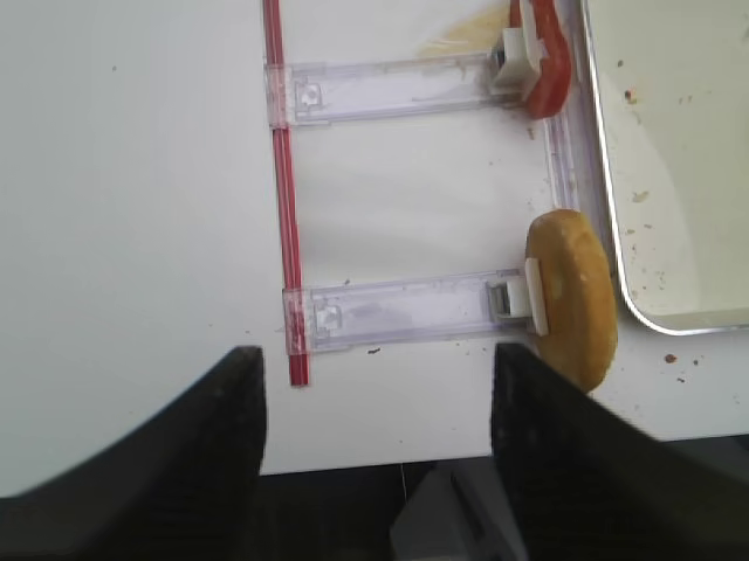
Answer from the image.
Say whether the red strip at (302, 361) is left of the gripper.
yes
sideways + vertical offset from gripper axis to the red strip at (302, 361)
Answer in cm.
Aligning the claw with the red strip at (302, 361) in the gripper's own frame takes 4.2 centimetres to the left and 11.2 centimetres down.
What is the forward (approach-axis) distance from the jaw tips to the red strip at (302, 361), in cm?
The remaining forward travel before the fingers are even with the red strip at (302, 361) is 18.9 centimetres.
